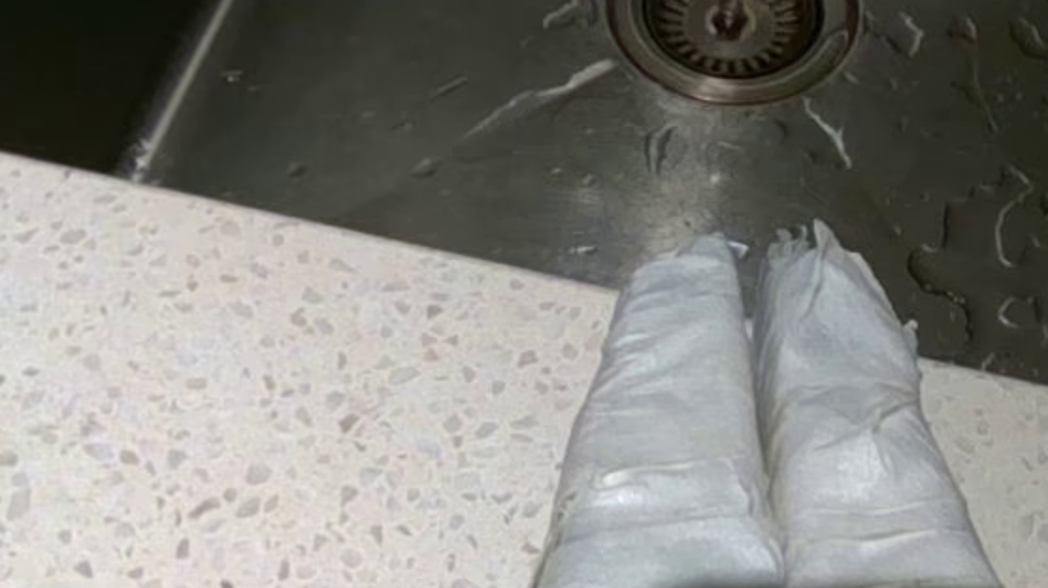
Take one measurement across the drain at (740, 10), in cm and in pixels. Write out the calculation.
Physical size ≈ 11.9 cm
Endpoints: (609, 10), (852, 10)
Apparent size = 852 - 609 = 243 px
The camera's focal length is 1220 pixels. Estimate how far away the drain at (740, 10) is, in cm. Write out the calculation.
Depth = focal length × physical size / apparent size = 1220 × 11.9 / 243 = 59.7 cm
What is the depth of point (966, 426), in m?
0.245
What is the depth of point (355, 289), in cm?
25.8
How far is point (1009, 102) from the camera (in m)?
0.568
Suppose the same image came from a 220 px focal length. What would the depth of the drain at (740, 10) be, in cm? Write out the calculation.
Depth = focal length × physical size / apparent size = 220 × 11.9 / 243 = 10.8 cm
